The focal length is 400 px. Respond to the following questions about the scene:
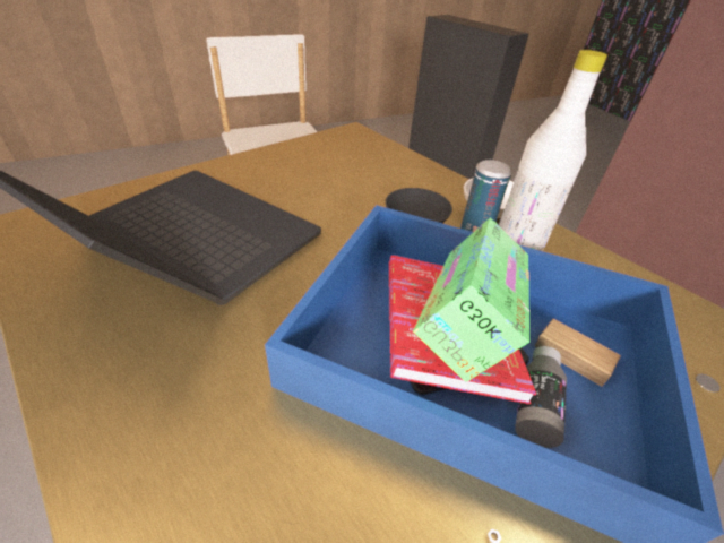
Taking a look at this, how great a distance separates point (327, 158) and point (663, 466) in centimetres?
76.3

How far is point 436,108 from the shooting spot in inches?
76.78

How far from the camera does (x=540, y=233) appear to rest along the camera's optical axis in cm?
59.0

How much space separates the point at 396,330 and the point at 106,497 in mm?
309

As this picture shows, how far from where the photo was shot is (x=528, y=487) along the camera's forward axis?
364 mm

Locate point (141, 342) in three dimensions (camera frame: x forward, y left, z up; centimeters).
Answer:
(48.9, 26.8, -8.6)

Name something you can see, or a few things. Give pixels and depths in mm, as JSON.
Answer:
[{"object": "bowl", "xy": [420, 204], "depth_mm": 747}, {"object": "laptop", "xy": [183, 232], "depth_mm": 639}, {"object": "box", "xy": [479, 303], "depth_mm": 336}, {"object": "bottle", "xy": [551, 161], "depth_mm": 519}]

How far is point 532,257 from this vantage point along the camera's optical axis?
550 mm

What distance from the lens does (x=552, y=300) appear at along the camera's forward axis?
577 millimetres

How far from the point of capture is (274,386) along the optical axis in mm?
450

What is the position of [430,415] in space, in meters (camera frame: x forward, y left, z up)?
(0.361, -0.061, -0.130)

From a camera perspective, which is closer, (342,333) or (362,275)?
(342,333)

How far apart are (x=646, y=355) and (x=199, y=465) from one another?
512 millimetres

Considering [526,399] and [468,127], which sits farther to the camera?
[468,127]

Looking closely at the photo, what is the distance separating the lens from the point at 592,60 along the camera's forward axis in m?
0.459

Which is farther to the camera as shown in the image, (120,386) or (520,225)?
(520,225)

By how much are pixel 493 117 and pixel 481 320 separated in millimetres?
1684

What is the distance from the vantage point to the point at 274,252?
24.19 inches
